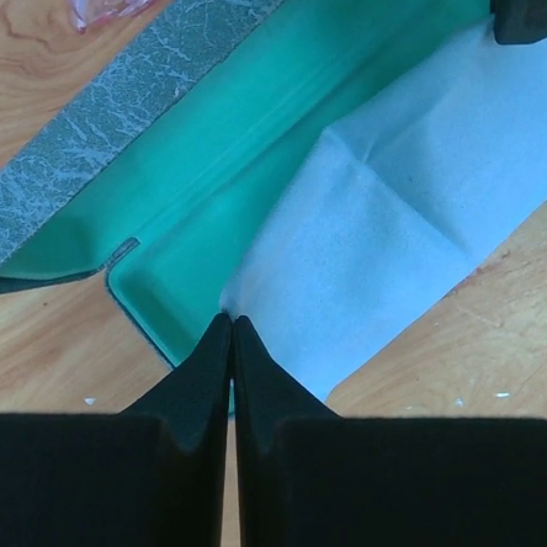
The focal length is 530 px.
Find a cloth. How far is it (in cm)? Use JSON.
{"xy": [425, 176], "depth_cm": 15.0}
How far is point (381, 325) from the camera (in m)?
0.165
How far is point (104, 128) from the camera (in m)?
0.108
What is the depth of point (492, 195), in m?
0.149
